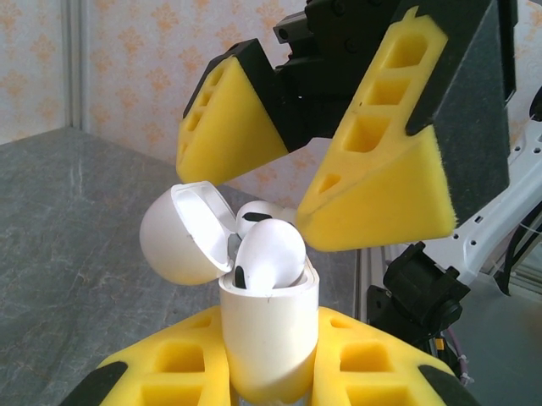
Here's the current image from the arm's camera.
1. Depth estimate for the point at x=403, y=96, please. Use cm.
Roughly 7.7 cm
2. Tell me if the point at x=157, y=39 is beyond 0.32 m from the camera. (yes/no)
Yes
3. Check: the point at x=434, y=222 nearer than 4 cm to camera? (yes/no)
No
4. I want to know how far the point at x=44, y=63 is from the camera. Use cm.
Roughly 68.8 cm
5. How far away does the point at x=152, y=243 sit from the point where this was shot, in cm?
Roughly 6.3 cm
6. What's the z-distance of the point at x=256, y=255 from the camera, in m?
Roughly 0.068 m
